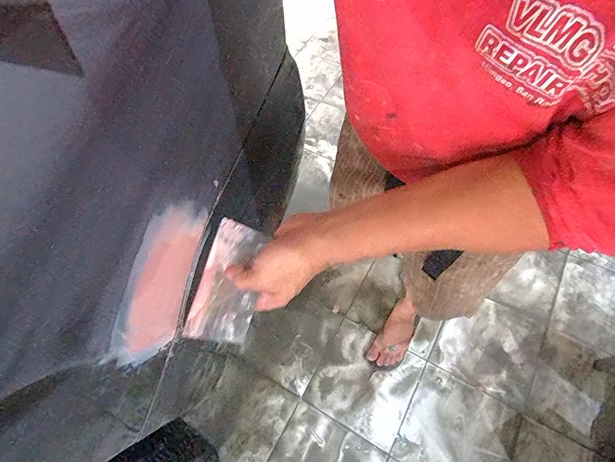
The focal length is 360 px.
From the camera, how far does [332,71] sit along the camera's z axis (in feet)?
6.672

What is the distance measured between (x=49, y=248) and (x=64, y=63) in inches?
5.49

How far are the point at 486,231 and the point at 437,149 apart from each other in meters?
0.095

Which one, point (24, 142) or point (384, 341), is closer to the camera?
point (24, 142)

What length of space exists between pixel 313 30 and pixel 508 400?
2.129m

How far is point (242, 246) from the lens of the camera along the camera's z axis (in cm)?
42.1

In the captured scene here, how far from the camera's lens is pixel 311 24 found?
2.156 m

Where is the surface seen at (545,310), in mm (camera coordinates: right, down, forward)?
(847, 281, 1272)

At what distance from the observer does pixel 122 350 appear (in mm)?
375

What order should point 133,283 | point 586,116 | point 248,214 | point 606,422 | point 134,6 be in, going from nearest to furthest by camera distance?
1. point 586,116
2. point 134,6
3. point 133,283
4. point 248,214
5. point 606,422

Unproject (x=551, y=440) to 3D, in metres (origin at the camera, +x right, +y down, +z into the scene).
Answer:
(0.732, 0.628, 1.076)

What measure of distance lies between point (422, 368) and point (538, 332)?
1.406ft

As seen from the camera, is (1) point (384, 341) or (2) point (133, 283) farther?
(1) point (384, 341)

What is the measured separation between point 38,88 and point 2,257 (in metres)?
0.122

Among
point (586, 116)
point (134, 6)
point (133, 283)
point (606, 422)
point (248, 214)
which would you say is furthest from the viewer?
point (606, 422)

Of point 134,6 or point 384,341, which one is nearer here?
point 134,6

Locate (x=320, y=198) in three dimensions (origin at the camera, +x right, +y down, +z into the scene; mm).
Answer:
(58, -147, 1627)

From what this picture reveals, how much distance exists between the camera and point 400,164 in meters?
0.401

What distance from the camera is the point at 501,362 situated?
3.924 ft

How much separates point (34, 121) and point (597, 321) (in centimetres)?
159.9

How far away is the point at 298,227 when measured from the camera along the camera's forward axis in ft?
1.203

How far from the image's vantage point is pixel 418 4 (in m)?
0.234

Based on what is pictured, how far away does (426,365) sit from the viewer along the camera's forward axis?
1208 millimetres
